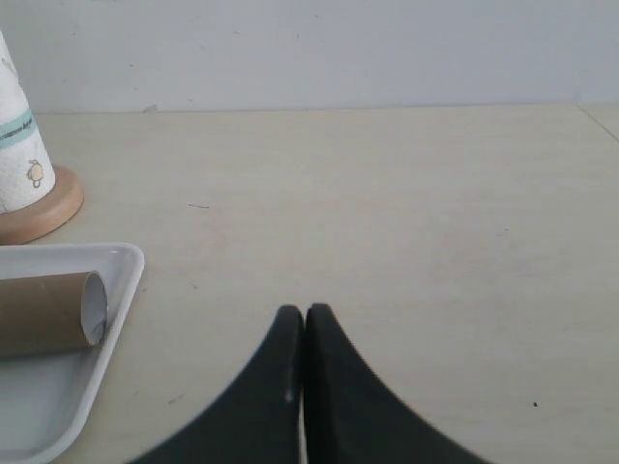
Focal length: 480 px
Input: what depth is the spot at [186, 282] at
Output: The camera sees the spot at [186, 282] at a depth of 39.2 cm.
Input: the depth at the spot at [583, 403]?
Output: The range from the camera to the spot at [583, 403] is 29.4 cm.
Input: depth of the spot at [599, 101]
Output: The spot at [599, 101] appears at a camera distance of 67.3 cm.
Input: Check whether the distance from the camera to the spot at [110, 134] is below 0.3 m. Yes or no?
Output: No.
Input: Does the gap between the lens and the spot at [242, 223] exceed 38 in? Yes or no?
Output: No.
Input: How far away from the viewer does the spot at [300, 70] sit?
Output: The distance from the camera to the spot at [300, 70] is 64.2 cm.
